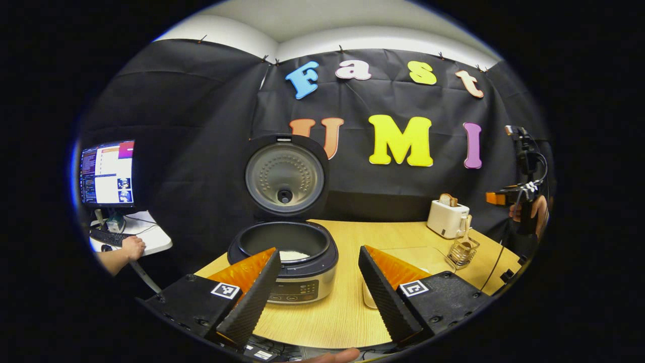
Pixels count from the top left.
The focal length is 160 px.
(1) Tell me the distance from the viewpoint to the spot at pixel (329,208). Roughly is fine.
Solution: roughly 34 inches
(2) What distance is the spot at pixel (210,206) from the camera at? Roughly is fine.
Solution: roughly 31 inches
(3) What distance is the spot at pixel (307,106) from the camera at? Roughly is fine.
Solution: roughly 34 inches
(4) Which of the spot at pixel (276,178) and the spot at pixel (198,226) is the camera farther from?
Solution: the spot at pixel (198,226)
(5) Who is nearer to the camera, the spot at pixel (389,241) or the spot at pixel (361,175)?
Solution: the spot at pixel (389,241)
